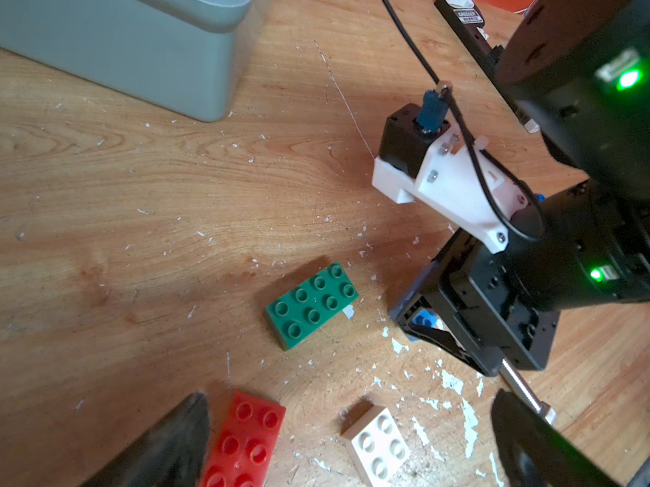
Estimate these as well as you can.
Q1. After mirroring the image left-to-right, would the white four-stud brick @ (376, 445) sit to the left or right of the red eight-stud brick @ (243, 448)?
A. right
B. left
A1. B

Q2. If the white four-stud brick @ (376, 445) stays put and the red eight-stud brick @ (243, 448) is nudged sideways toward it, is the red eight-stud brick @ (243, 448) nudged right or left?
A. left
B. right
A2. B

